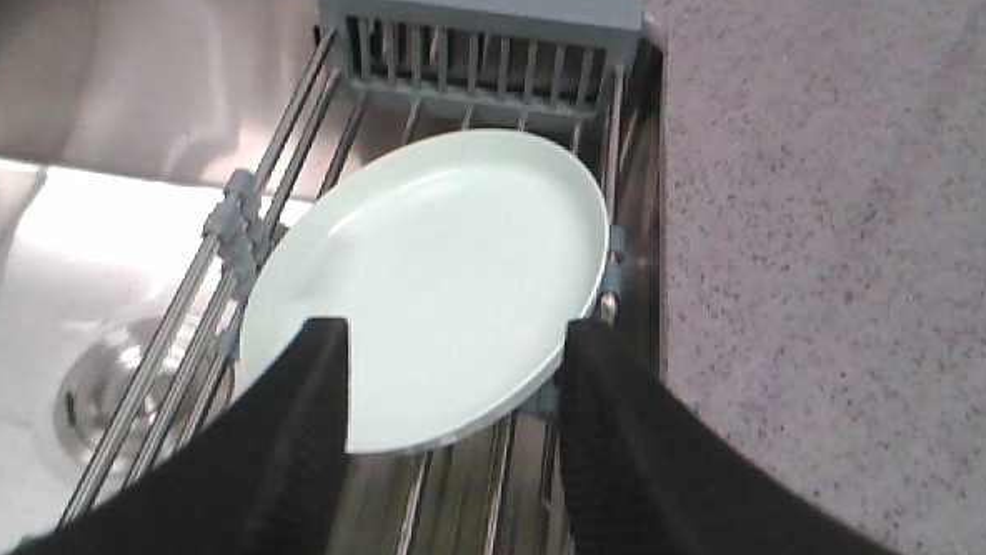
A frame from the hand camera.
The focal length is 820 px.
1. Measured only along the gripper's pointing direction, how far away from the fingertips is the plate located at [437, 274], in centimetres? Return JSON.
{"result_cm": 23.2}
